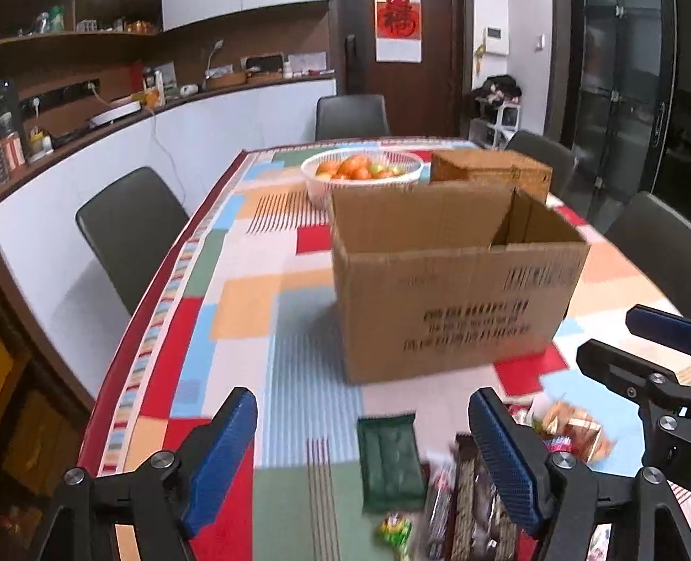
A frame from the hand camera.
<question>What's the distance to point x=593, y=219 from the camera position, in centimetres?</question>
<answer>Approximately 153.3 cm</answer>
<question>So how much further back is point x=494, y=231 than point x=271, y=378, then, in centimetres?</question>
<answer>Approximately 5.5 cm</answer>
<question>Tell me if point x=531, y=329 is farther away than point x=407, y=510. Return a boolean.</question>
<answer>True</answer>
